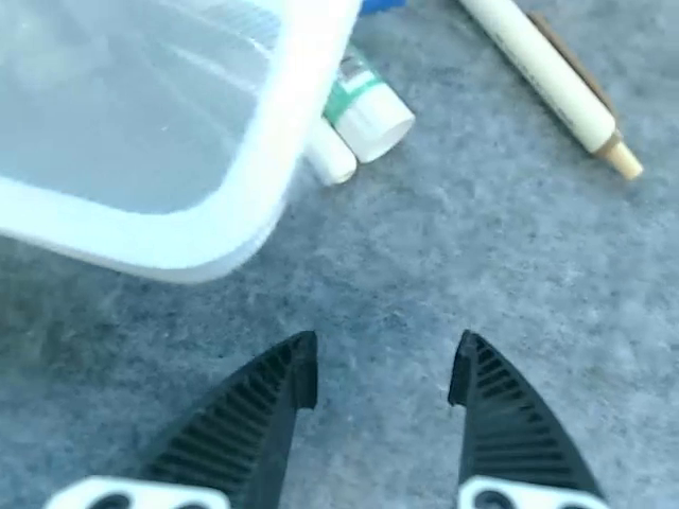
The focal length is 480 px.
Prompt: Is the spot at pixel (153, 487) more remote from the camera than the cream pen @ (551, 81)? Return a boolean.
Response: False

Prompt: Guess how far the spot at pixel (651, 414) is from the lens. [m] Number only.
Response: 0.135

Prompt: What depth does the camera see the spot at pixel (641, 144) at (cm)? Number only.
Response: 14.7

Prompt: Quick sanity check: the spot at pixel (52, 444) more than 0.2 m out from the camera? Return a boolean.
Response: False

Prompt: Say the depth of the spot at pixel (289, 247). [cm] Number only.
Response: 13.7

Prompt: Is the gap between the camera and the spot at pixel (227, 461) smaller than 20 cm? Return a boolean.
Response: True

